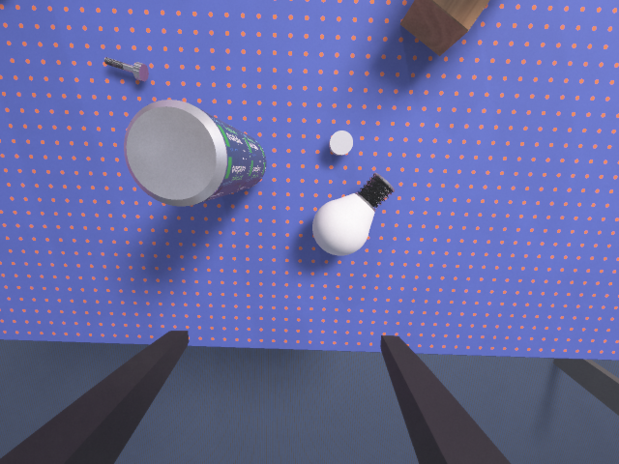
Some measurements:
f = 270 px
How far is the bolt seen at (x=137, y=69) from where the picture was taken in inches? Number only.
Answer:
9.2
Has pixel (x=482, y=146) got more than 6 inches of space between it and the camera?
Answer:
Yep.
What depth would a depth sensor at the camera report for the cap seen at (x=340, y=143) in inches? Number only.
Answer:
9.7
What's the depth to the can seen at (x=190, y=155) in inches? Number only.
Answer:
5.3
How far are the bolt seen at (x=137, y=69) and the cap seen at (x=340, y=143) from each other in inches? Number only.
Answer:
7.4
